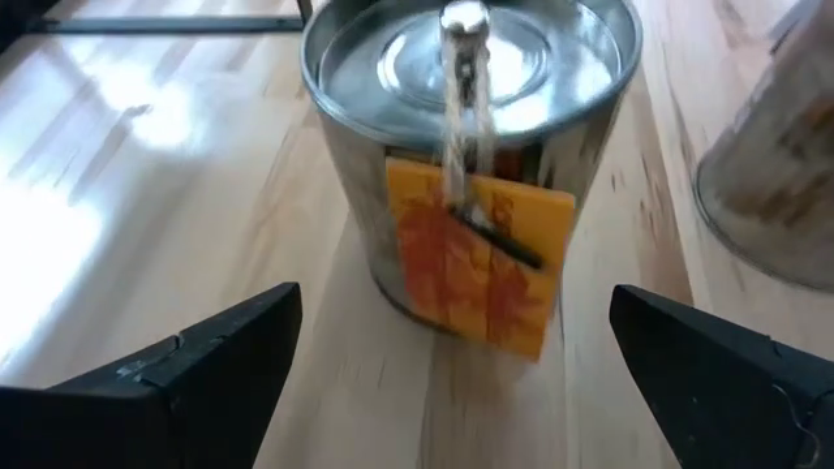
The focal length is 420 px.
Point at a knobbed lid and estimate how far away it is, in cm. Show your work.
Location: (560, 63)
Edge pixels: (310, 72), (630, 72)
Apparent size = 630 − 310 = 320 px
Actual size ≈ 6.6 cm
Distance = focal length × actual size ÷ apparent size = 420 × 6.6 ÷ 320 = 8.7 cm
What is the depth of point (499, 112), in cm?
8.1
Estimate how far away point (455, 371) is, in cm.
14.1
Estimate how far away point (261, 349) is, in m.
0.09
